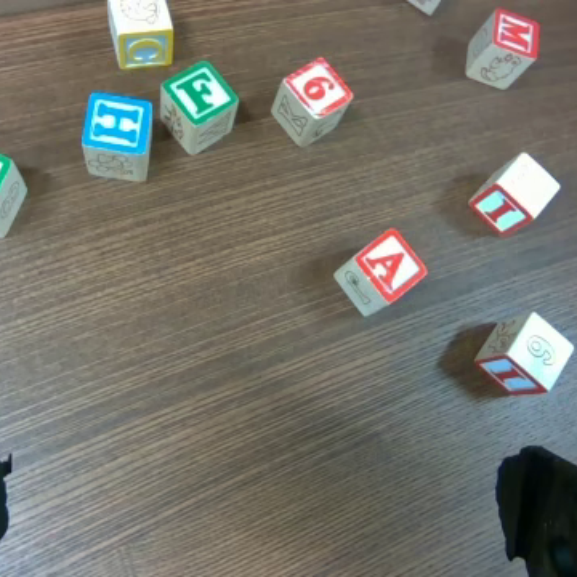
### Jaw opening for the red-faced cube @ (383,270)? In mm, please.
Maybe 40mm.

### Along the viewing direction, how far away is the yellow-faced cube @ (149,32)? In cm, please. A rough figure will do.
The camera is 27cm from the yellow-faced cube @ (149,32).

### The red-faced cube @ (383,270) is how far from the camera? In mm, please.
Its depth is about 255mm.

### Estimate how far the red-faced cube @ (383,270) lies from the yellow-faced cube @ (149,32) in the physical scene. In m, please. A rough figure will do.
It comes to 0.17m.

